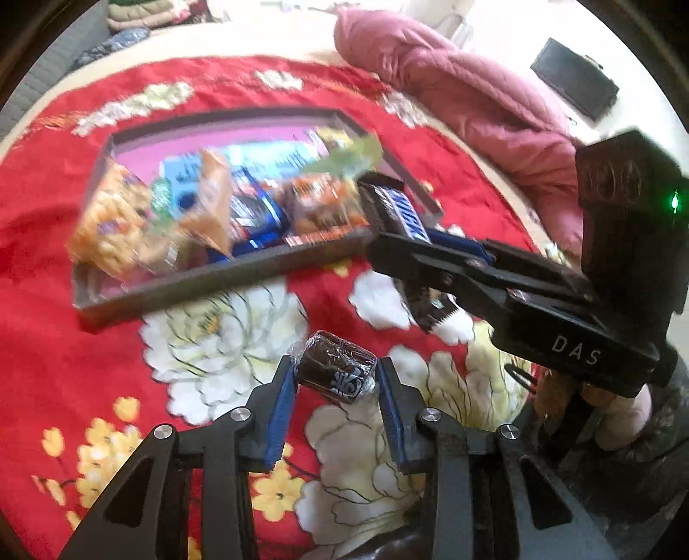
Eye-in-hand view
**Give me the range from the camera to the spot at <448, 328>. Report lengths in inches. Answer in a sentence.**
From the lens, the spot at <448, 328> is about 8.1 inches away.

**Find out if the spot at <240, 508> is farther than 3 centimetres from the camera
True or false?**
True.

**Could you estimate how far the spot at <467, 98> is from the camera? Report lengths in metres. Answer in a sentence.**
The spot at <467, 98> lies at roughly 0.515 metres from the camera.

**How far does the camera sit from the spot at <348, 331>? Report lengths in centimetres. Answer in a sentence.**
The distance between the lens and the spot at <348, 331> is 18.3 centimetres.

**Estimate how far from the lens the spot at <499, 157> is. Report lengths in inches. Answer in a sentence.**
Relative to the camera, the spot at <499, 157> sits at a depth of 19.8 inches.

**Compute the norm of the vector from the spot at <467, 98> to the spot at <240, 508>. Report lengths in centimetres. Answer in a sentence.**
The 3D distance between the spot at <467, 98> and the spot at <240, 508> comes to 84.4 centimetres.

